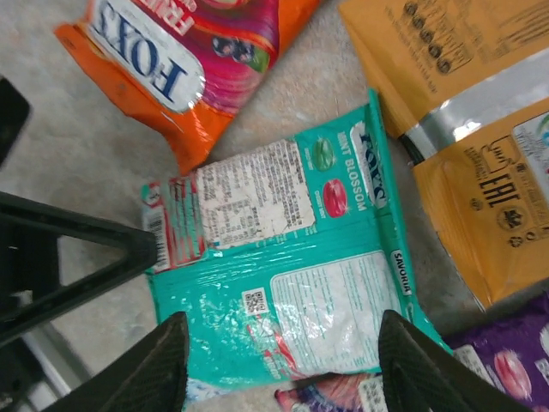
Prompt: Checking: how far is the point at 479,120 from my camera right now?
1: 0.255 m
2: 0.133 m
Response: 2

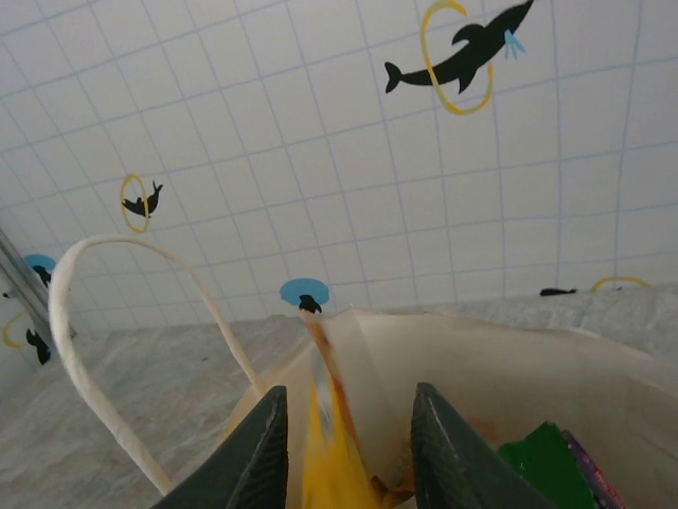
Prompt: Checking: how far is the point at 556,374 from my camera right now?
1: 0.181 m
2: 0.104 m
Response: 1

